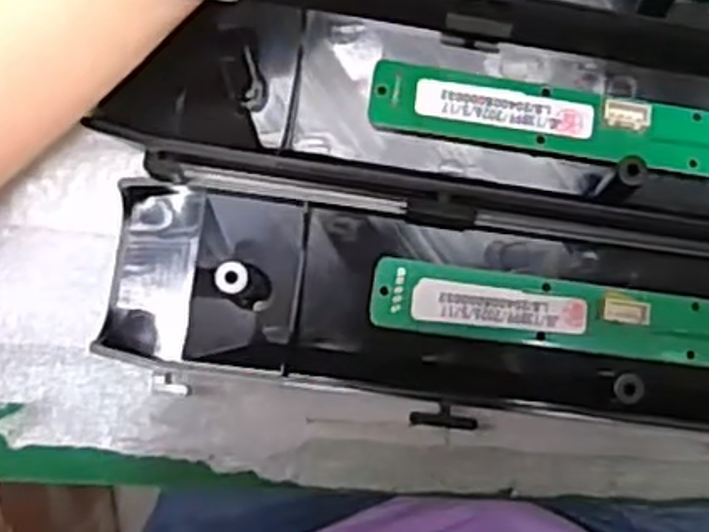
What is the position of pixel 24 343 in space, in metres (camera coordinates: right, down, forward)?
(-0.090, 0.021, 0.291)

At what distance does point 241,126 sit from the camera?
0.912 ft

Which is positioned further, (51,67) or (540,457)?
(540,457)

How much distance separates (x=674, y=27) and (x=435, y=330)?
0.364 feet

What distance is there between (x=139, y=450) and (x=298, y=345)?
0.057 meters

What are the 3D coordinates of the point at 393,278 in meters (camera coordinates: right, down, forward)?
(0.012, 0.003, 0.274)

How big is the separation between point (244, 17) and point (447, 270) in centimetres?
8.9

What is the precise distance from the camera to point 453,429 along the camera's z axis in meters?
0.294

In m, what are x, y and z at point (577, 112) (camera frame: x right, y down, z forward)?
(0.062, -0.043, 0.266)

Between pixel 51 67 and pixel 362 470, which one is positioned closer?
pixel 51 67

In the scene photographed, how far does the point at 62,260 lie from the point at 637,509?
12.42 inches

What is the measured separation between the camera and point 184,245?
0.280 metres

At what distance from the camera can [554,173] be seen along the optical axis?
0.276m

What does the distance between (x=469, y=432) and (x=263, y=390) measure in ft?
0.203

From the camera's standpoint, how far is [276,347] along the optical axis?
0.932ft

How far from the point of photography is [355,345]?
28.9cm

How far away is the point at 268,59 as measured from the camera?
0.278m

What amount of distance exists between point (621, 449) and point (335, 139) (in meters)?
0.126

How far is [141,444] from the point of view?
0.298 meters

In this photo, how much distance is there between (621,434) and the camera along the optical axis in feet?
0.949
